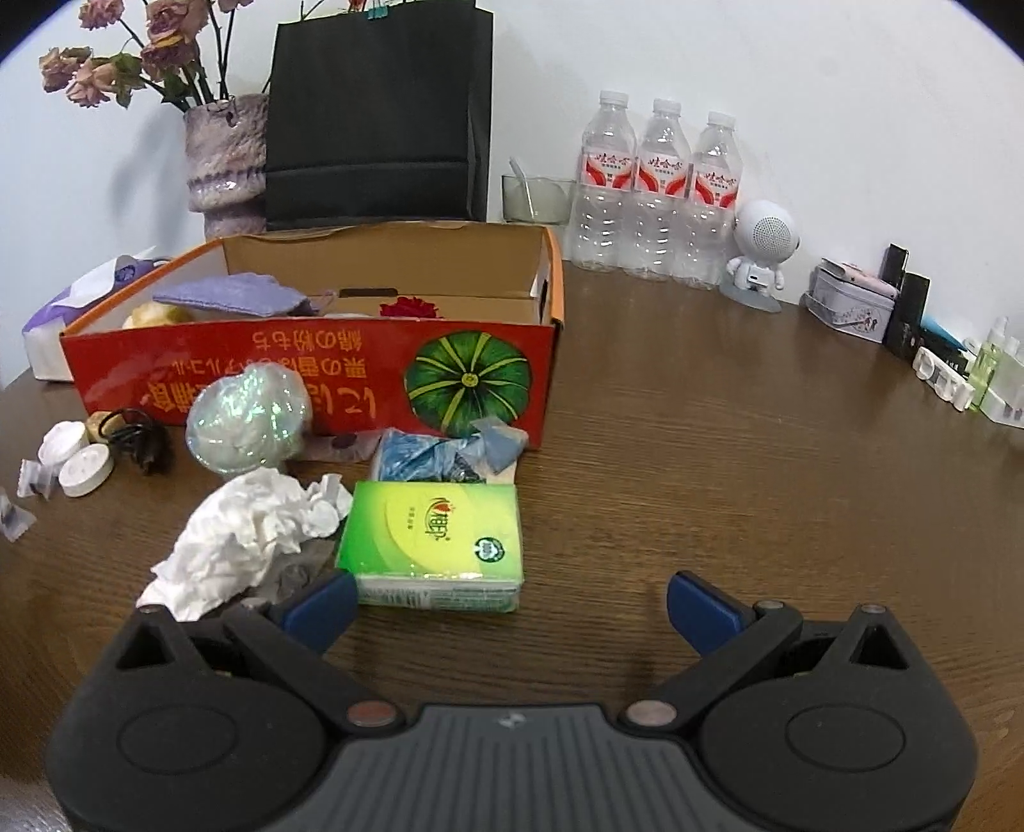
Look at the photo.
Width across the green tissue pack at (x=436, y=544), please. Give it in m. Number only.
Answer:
0.068
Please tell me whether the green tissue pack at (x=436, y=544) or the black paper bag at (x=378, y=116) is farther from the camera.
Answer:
black paper bag
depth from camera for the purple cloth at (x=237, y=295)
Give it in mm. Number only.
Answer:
269
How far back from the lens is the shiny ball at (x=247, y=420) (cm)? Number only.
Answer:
17.7
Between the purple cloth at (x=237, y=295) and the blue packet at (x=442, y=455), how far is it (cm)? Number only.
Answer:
20.0
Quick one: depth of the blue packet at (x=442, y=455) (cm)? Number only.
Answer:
20.8
